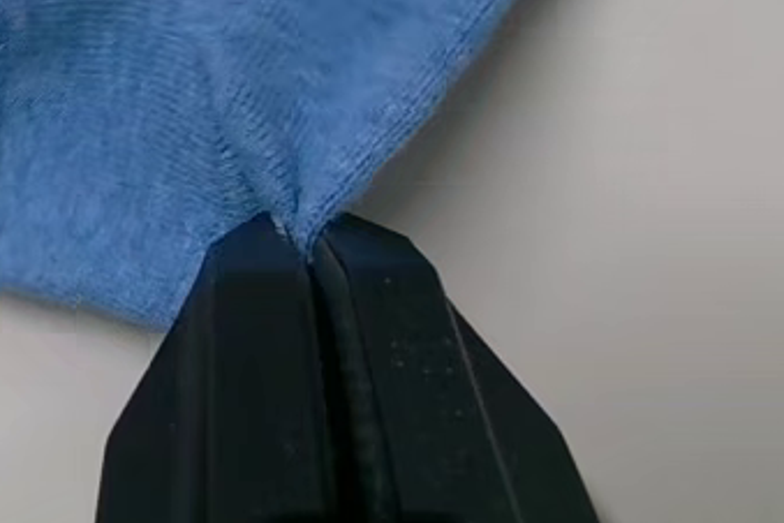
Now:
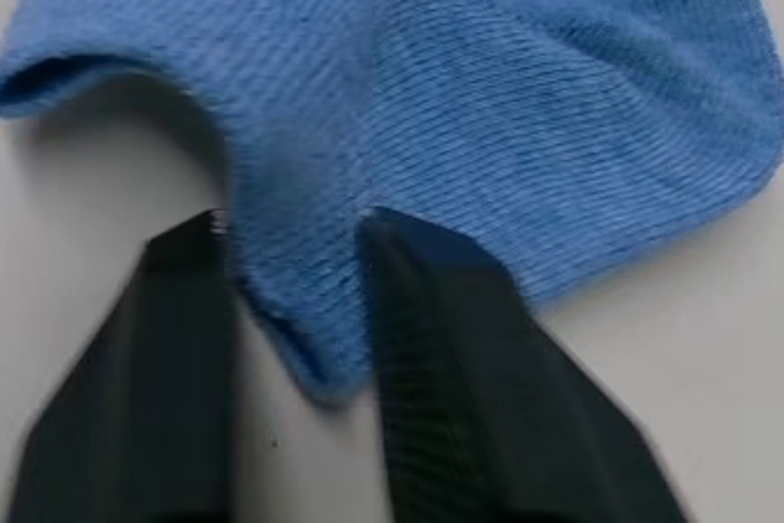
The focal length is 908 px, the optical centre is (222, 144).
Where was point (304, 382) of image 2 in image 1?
moved
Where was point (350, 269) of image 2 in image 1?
moved
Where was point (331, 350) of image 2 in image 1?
moved
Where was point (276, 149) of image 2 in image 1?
moved
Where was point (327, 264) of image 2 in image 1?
moved
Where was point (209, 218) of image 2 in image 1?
on the gripper
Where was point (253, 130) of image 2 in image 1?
moved
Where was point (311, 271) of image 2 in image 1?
moved
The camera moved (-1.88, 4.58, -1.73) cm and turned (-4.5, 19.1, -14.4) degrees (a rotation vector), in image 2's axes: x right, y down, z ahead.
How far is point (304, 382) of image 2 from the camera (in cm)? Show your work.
Same point in image 1: it moved, so can't triangulate
Depth by eye ≈ 9.6 cm
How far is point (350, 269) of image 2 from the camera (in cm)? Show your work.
Same point in image 1: it moved, so can't triangulate
Depth by eye ≈ 9.8 cm
